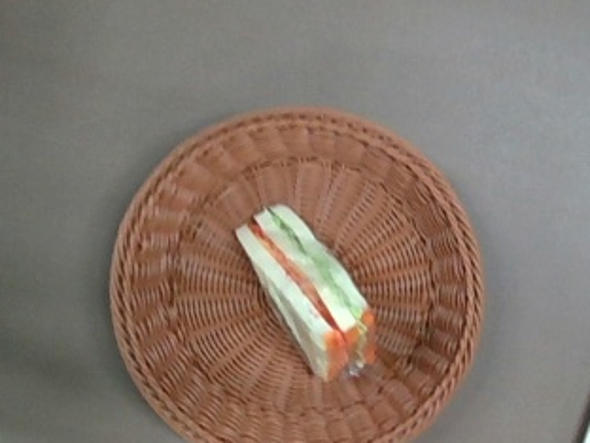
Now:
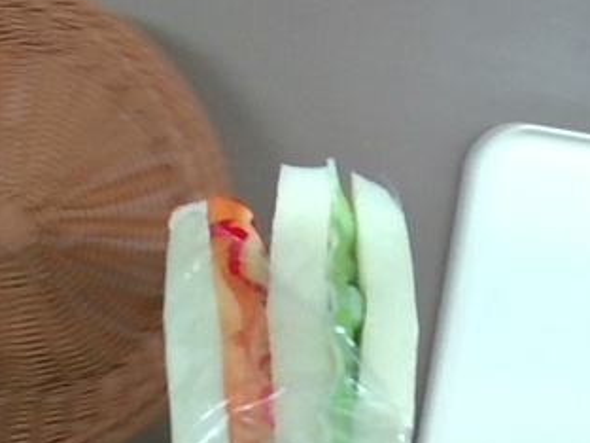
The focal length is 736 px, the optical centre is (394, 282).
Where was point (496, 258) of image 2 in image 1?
out of view
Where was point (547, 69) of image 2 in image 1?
out of view
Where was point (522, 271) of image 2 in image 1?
out of view
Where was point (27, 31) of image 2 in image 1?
[355, 156]
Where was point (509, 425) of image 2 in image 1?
out of view
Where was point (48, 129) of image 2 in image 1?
[345, 223]
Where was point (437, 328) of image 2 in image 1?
out of view
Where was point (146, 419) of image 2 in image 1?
out of view
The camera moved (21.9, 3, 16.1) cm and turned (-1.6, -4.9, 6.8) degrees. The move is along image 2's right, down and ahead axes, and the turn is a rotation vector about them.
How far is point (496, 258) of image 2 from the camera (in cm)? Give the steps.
Match in image 1: out of view, so can't triangulate
Estimated depth ≈ 48.1 cm
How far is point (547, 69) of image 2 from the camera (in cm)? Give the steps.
Match in image 1: out of view, so can't triangulate
Estimated depth ≈ 46.2 cm
